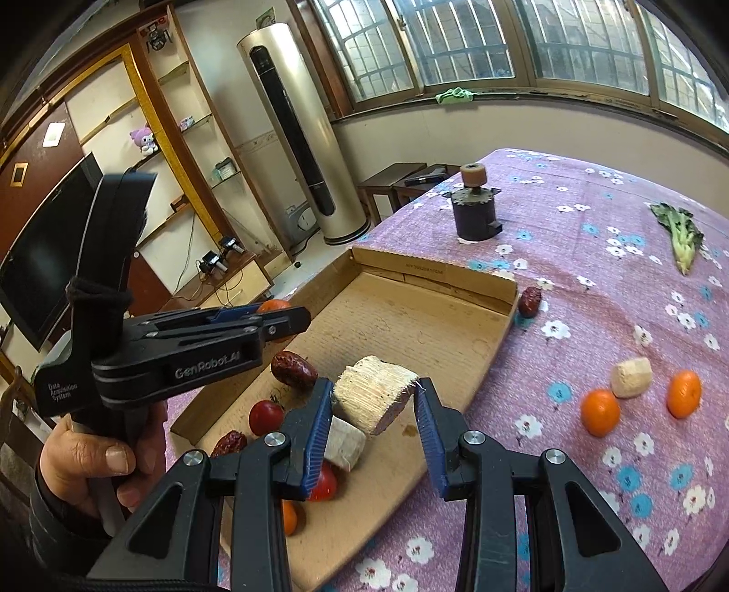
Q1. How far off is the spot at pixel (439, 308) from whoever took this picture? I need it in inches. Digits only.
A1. 10.6

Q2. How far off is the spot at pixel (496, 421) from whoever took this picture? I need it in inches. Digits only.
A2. 7.1

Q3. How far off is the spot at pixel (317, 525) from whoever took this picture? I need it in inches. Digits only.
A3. 6.2

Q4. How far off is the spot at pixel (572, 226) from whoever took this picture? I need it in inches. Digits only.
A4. 11.7

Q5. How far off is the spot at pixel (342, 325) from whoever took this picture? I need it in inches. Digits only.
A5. 11.5

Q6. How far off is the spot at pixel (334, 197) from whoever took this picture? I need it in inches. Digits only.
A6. 71.7

